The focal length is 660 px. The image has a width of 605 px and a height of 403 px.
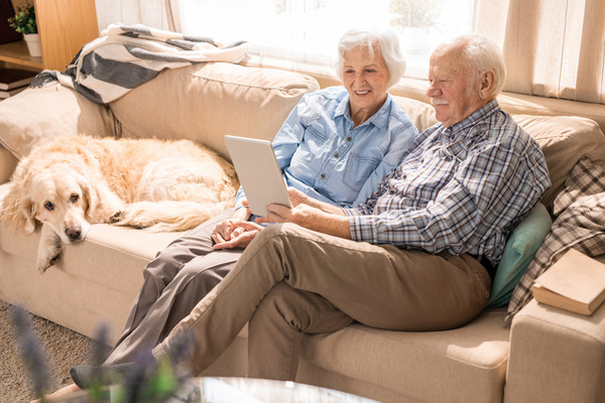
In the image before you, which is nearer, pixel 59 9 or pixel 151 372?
pixel 151 372

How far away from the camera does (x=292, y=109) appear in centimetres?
263

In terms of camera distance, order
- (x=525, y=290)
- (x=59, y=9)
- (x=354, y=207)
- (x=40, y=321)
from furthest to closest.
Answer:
(x=59, y=9)
(x=40, y=321)
(x=354, y=207)
(x=525, y=290)

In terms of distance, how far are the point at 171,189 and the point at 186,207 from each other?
134 mm

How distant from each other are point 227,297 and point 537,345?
0.80 metres

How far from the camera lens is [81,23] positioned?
11.6 feet

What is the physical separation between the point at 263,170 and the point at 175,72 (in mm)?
1218

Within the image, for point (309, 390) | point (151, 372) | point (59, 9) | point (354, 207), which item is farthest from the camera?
point (59, 9)

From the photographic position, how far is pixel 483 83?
6.45ft

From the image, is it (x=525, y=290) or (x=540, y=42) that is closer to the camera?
(x=525, y=290)

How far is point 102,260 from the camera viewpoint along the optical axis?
2.32m

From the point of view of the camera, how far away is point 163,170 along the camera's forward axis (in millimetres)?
2582

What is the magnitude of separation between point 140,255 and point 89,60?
4.14ft

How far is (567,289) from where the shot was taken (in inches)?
61.4

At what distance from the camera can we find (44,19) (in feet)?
11.1

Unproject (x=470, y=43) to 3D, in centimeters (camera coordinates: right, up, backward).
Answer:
(49, 46, -195)

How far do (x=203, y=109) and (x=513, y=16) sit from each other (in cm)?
130

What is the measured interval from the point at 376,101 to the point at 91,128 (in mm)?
1408

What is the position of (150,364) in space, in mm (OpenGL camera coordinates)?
(-213, -229, -933)

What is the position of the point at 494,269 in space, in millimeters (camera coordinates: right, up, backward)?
(569, -202, -1965)

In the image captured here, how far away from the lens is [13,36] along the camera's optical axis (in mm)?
3887

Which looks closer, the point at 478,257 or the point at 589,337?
the point at 589,337

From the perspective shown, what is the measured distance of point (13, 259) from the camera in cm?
263
